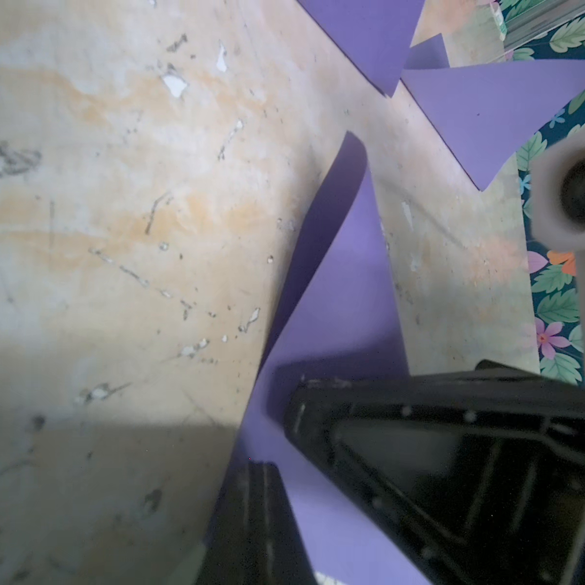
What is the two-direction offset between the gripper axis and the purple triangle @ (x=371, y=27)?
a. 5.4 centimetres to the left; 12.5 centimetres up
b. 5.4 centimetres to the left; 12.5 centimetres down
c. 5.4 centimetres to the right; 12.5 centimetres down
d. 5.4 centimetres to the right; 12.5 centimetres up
d
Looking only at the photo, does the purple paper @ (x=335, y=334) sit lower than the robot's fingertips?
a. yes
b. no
b
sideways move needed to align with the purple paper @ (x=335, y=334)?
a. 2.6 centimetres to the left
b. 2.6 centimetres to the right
b
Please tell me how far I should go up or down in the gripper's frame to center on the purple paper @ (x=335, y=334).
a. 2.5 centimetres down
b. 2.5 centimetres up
b
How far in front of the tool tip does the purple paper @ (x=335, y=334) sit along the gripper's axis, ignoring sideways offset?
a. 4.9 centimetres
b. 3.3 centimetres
b
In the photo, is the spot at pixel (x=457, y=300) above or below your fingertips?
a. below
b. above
b
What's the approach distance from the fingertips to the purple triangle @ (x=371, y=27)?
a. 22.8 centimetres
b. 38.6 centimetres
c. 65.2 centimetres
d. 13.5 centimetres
d
